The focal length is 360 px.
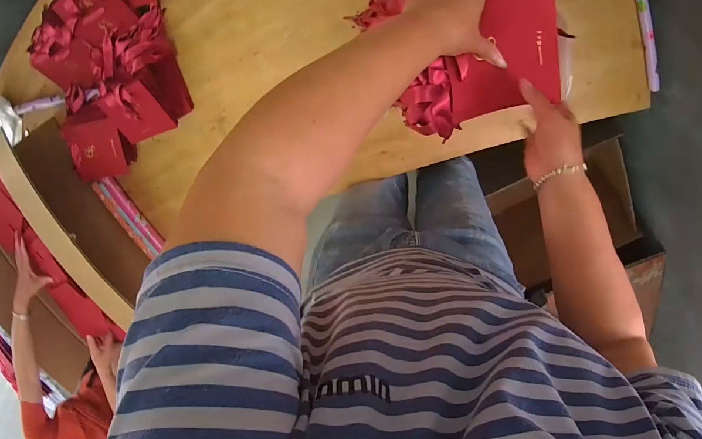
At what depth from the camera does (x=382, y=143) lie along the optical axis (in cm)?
68.2

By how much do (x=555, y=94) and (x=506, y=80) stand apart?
62 millimetres

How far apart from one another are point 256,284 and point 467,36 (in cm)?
30.0

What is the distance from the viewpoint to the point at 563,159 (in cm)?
30.5

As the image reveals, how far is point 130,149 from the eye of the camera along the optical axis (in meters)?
0.731

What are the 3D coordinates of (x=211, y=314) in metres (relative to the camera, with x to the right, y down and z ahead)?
(-0.064, 0.041, 0.150)

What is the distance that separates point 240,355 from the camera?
0.470 ft

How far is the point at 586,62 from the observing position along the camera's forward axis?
1.719ft

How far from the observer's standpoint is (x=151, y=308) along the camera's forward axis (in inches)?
6.02

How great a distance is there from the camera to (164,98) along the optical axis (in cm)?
59.7

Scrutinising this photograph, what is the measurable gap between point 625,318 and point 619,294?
2.7cm

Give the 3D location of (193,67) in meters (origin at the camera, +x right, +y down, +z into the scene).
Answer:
(-0.331, -0.300, 0.636)

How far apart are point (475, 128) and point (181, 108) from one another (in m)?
0.582

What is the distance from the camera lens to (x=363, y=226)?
0.595 m

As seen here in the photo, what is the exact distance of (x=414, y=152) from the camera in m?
0.682

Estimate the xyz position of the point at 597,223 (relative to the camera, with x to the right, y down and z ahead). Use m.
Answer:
(0.242, 0.003, 0.297)
